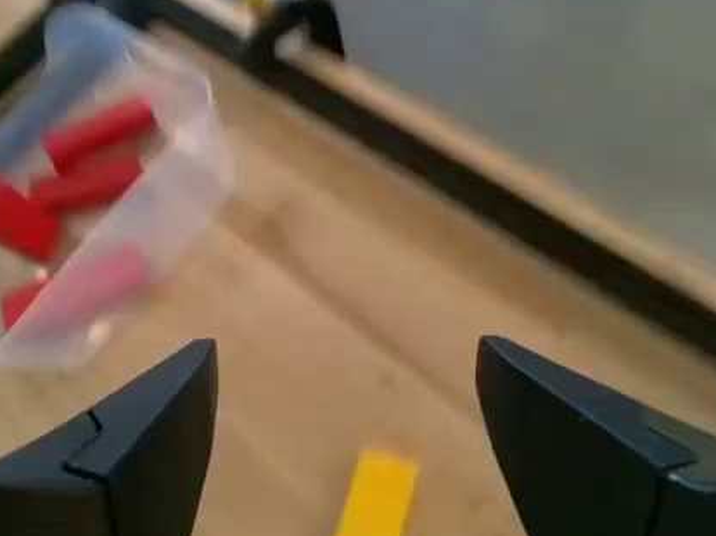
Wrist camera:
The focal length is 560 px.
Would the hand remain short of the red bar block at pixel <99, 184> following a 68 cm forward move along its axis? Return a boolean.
false
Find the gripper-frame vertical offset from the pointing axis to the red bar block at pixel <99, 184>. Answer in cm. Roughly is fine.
It's 3 cm down.
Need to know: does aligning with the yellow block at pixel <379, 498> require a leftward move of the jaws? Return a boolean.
false
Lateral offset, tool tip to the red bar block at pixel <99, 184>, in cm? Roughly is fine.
Around 15 cm to the left.
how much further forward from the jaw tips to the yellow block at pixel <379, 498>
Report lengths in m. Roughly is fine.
Estimated 0.12 m.
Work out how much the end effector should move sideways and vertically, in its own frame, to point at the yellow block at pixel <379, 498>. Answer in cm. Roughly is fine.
Go 3 cm to the right and 15 cm down.
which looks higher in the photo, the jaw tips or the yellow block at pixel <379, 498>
The jaw tips are higher in the photo.
